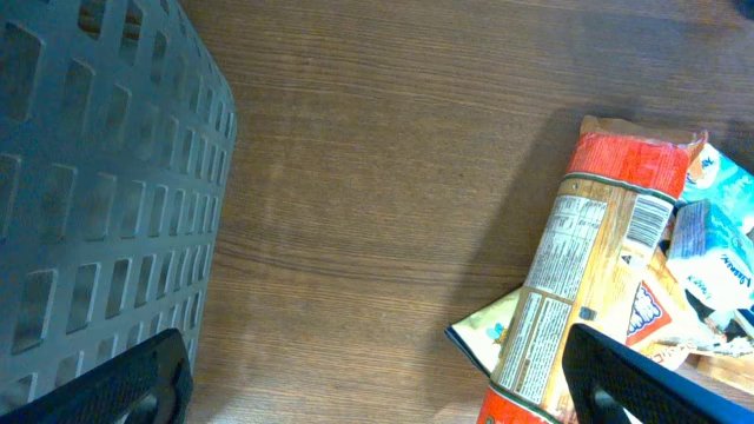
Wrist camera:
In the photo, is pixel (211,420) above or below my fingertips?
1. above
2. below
2. below
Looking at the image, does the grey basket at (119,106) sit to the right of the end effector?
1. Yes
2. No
2. No
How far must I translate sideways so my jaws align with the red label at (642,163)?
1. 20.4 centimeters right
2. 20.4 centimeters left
1. 20.4 centimeters right
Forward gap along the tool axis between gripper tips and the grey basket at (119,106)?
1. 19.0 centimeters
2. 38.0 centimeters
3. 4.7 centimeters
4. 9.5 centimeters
4. 9.5 centimeters
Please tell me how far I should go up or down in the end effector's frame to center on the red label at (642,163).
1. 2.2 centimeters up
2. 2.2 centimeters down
2. 2.2 centimeters down
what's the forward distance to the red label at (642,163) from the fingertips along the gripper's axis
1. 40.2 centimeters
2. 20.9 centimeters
2. 20.9 centimeters
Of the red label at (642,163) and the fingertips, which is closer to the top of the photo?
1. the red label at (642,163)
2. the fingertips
1. the red label at (642,163)
